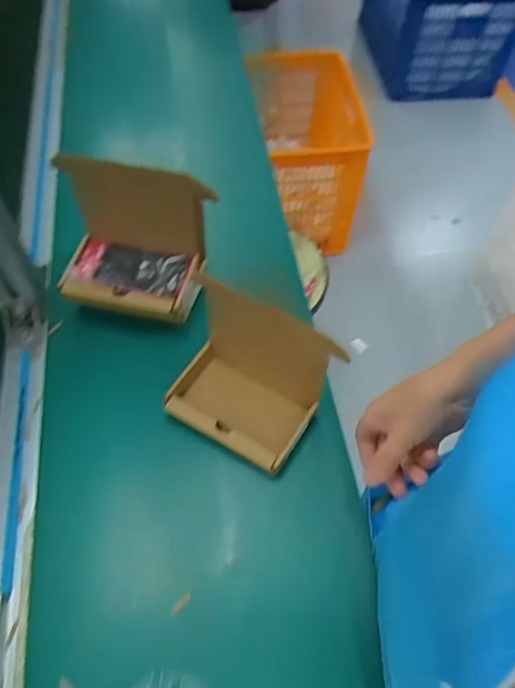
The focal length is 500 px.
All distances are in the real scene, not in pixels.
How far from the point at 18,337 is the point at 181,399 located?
0.208m

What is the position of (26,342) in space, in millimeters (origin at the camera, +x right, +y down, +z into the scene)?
(-256, -2, 560)

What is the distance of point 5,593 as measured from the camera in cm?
43.5

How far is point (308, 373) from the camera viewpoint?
0.483 metres

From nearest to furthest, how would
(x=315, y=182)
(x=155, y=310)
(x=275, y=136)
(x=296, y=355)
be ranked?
(x=296, y=355)
(x=155, y=310)
(x=315, y=182)
(x=275, y=136)

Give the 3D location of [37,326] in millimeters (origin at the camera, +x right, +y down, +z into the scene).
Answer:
(-246, -19, 563)

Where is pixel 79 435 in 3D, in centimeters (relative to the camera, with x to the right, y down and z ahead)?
(-20.9, 10.7, 59.1)

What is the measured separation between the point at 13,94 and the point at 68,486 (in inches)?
24.44

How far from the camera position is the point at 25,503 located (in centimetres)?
47.4

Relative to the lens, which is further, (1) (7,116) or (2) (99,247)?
(1) (7,116)

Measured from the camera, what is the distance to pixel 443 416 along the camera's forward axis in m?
0.404

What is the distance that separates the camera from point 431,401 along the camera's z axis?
404 mm

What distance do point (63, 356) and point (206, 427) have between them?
0.719ft

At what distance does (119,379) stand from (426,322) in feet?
4.393

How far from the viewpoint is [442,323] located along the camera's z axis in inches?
67.12

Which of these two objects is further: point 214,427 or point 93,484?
point 93,484

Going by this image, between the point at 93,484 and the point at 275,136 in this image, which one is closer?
the point at 93,484

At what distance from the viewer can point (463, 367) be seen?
1.296 feet

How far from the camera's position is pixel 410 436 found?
414 mm

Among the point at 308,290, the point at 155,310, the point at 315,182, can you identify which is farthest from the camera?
the point at 315,182

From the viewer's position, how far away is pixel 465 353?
1.296ft

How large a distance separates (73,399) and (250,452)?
247 millimetres

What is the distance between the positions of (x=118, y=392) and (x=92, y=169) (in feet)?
0.818
